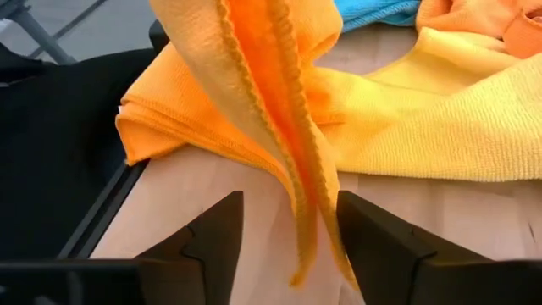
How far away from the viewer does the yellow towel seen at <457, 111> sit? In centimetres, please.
16.0 cm.

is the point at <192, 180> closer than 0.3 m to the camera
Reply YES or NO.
YES.

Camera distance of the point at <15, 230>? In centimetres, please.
I'd say 39.7 cm.

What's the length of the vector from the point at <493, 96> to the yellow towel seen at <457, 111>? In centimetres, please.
approx 2.3 cm

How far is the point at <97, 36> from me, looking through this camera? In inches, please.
Roughly 69.4 in from the viewpoint.

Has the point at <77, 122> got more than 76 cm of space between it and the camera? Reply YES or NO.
NO.

